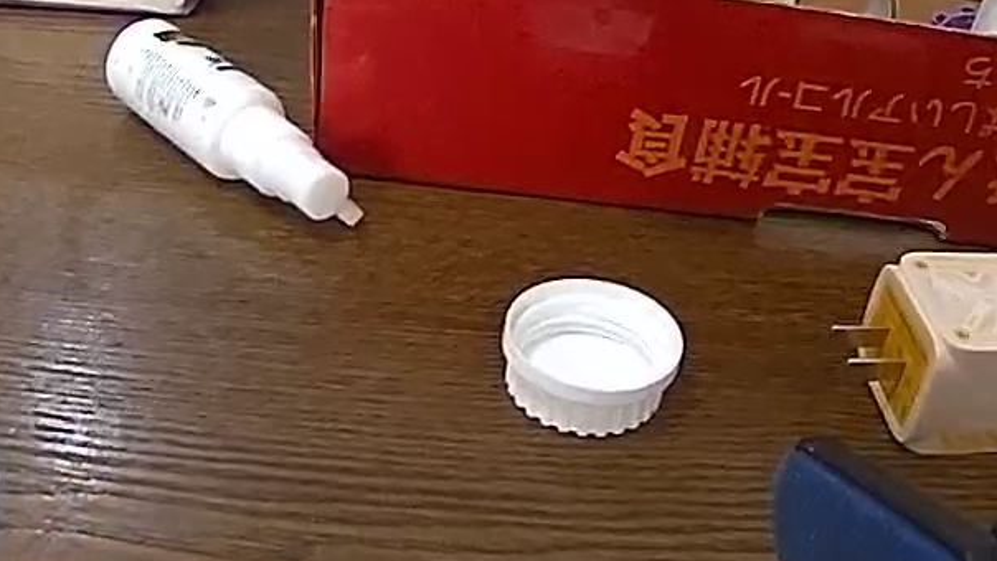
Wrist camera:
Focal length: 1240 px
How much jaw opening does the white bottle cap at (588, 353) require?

41 mm

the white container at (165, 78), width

28 mm

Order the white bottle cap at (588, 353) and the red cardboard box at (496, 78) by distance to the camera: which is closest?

The white bottle cap

